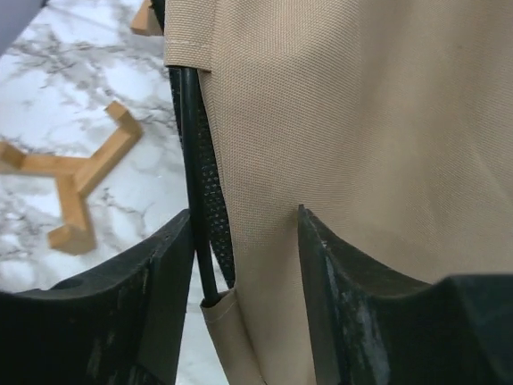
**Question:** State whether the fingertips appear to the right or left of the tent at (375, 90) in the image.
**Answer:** left

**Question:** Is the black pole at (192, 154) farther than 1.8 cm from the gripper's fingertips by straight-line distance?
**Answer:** yes

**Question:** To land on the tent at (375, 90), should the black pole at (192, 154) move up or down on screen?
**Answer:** up

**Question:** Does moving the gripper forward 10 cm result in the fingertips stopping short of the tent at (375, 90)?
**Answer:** no

